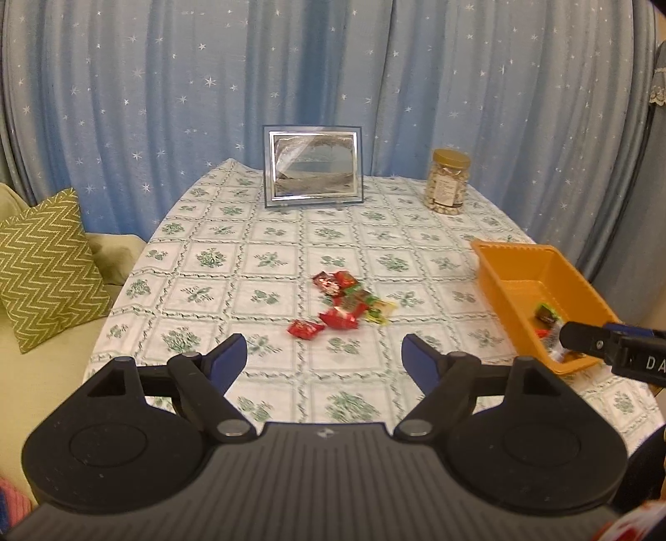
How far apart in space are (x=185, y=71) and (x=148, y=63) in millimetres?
122

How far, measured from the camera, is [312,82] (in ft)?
2.584

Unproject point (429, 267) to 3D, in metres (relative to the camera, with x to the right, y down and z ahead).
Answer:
(0.178, 0.008, 0.508)

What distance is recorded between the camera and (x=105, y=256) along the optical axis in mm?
812

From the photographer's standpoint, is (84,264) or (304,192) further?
(84,264)

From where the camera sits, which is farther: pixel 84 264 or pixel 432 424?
pixel 84 264

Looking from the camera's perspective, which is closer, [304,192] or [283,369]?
[283,369]

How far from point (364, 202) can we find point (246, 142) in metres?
0.400

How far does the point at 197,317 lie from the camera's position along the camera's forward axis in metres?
0.380

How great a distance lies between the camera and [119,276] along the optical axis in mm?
848

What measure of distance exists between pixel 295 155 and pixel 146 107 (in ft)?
1.738

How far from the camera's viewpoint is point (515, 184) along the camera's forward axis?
97.9cm

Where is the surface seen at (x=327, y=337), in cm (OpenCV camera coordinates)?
(0.3, 9.1, 37.3)

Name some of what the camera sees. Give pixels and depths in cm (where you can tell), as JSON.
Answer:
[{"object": "lidded jar", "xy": [447, 181], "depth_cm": 65.1}, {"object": "green zigzag cushion", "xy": [41, 266]}, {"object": "orange tray", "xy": [512, 266], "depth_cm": 47.8}]

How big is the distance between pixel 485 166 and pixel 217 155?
902mm

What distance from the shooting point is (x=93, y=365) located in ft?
0.947

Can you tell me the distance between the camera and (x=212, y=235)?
0.541 metres

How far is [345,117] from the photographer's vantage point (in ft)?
2.570
